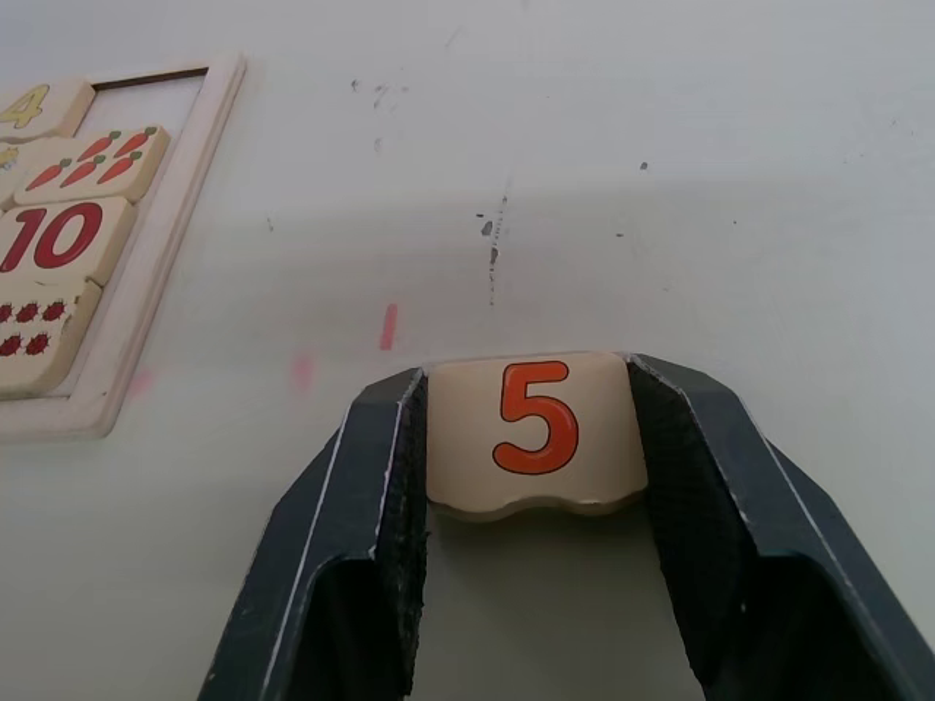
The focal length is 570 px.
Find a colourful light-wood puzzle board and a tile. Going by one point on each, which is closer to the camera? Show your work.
Colourful light-wood puzzle board: pixel (98, 197), depth ~ 14.3 cm
Tile: pixel (528, 431), depth ~ 9.3 cm
Depths: 9.3 < 14.3
Answer: tile
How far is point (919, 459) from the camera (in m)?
0.086
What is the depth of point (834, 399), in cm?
9.3
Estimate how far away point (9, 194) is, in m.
0.149
